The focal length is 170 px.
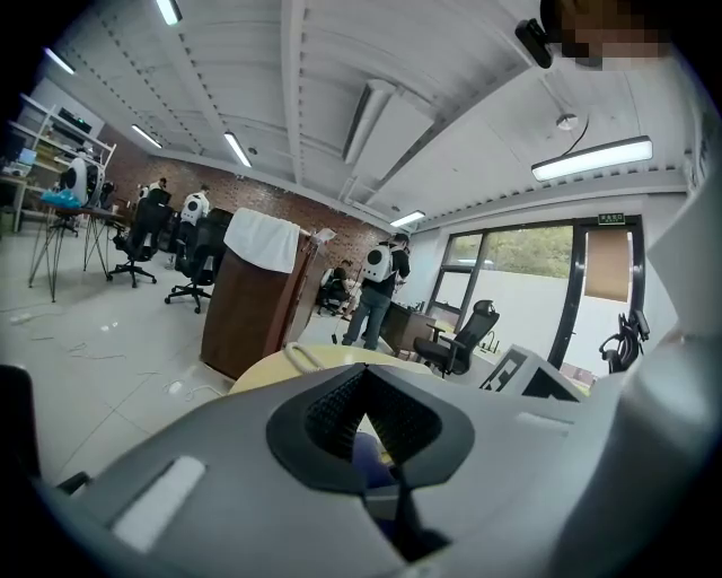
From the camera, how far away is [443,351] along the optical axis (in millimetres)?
1477

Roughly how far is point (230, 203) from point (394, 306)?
4428mm

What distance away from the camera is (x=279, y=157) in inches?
115.62

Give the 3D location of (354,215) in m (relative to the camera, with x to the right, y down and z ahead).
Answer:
(-0.178, -1.752, 4.206)

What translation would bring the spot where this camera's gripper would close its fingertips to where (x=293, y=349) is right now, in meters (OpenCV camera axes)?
(-0.177, 0.113, 0.281)

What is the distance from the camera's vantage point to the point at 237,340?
2.410ft

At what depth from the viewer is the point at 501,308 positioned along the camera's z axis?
2.127 meters

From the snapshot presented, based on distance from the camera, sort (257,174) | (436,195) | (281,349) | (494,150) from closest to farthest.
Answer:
(281,349), (494,150), (436,195), (257,174)

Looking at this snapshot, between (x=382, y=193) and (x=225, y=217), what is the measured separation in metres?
2.999

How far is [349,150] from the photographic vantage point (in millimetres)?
2011

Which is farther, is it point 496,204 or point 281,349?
point 496,204

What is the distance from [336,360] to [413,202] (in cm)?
370.5

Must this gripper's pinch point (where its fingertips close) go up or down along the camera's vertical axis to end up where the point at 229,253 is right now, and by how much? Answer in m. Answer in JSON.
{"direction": "up", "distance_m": 0.201}

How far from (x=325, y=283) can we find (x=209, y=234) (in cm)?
215.7

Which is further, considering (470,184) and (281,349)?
(470,184)

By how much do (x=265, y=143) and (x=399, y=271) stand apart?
11.661 ft

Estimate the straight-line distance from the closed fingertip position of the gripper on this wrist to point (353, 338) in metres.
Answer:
2.067

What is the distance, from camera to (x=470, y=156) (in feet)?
5.417

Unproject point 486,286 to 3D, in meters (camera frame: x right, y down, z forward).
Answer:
(2.106, 0.059, 2.481)

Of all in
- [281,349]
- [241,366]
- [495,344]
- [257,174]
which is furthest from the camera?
[257,174]

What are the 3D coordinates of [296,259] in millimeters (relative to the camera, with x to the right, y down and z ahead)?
(-319, -115, 790)

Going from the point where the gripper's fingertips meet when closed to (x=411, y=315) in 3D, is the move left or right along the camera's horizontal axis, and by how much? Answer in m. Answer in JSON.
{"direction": "right", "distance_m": 0.639}

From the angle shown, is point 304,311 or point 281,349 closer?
point 281,349

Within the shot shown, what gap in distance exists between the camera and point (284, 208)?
3.751 m

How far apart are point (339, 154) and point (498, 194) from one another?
8.885 ft

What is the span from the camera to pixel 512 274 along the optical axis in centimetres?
209.4

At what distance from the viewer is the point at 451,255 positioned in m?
3.440
